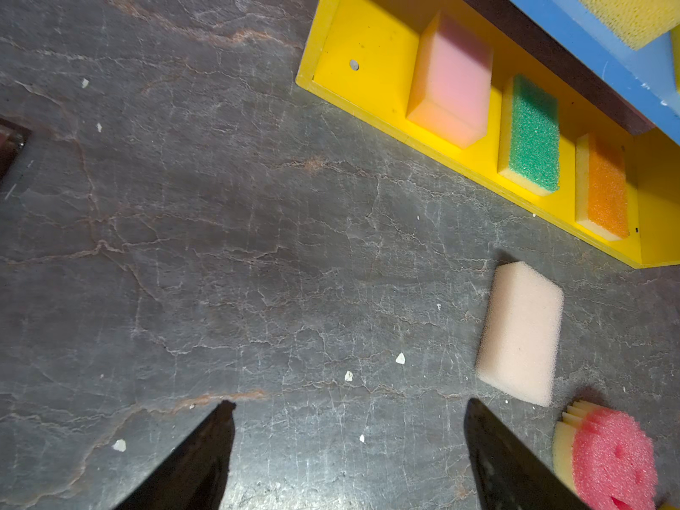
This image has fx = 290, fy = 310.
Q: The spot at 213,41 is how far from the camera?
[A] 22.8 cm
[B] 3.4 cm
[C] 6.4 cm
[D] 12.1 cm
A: A
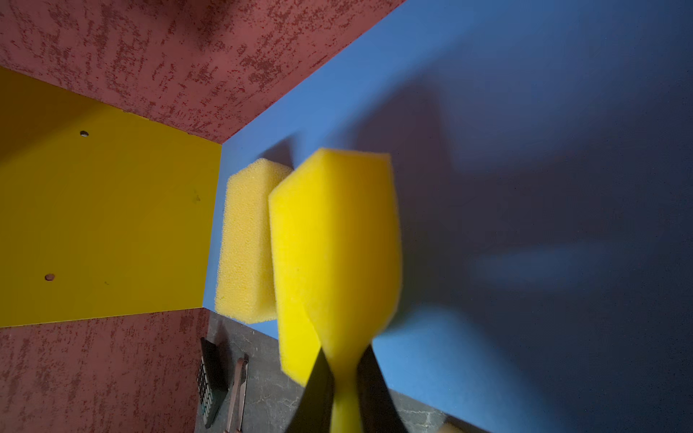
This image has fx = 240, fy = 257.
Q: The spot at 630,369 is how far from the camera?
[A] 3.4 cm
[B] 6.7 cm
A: B
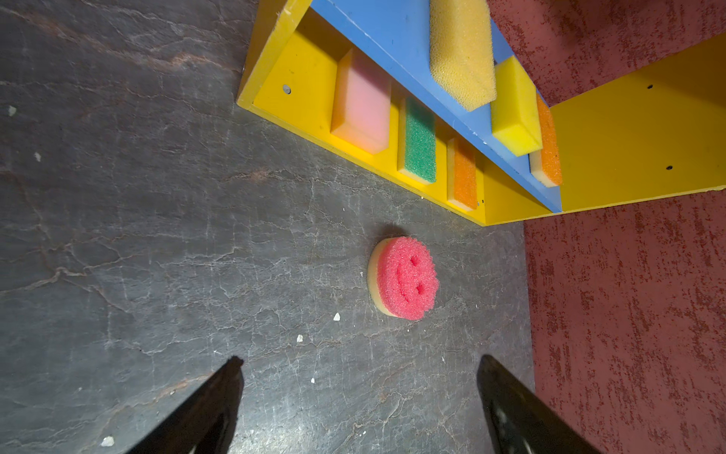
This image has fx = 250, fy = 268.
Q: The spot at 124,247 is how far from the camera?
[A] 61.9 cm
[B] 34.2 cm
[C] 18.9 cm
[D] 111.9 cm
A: C
